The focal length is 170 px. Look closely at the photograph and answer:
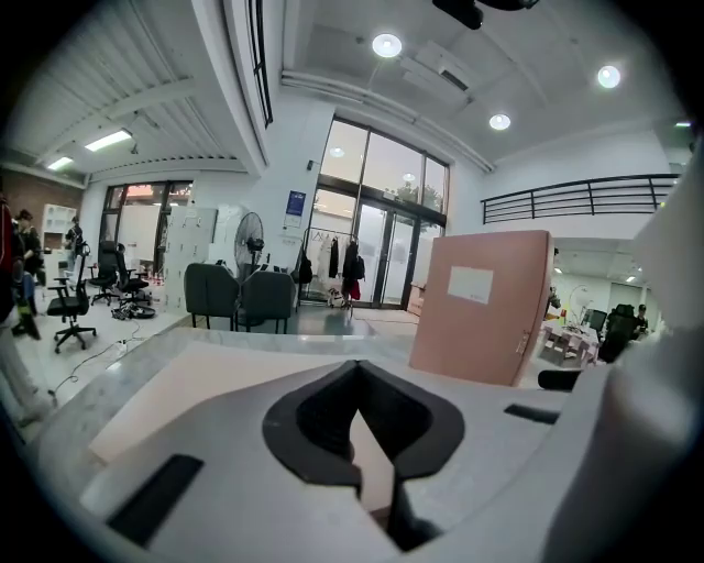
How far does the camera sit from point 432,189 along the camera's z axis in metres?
4.04

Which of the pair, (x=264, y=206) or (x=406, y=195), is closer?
(x=264, y=206)

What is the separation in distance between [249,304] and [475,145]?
21.754 ft

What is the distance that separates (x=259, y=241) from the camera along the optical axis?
1947mm

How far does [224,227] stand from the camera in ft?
7.36

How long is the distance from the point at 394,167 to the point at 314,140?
201.3cm

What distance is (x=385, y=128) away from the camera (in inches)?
128.67

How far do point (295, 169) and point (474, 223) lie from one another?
4933mm

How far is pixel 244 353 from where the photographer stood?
23.2 centimetres

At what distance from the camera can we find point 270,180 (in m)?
2.63

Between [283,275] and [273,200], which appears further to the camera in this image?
[273,200]

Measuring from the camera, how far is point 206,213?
80.32 inches

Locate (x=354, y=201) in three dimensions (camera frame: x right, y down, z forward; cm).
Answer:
(2.8, -167.1, 343.7)

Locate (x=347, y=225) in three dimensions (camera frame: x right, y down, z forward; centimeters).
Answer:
(-13.6, -111.6, 345.0)

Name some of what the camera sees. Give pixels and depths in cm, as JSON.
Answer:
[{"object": "upright box", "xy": [484, 308], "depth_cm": 23.6}]

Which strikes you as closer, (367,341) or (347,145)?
(367,341)

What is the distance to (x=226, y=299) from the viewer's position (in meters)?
1.07

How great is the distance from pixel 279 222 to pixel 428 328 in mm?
3079
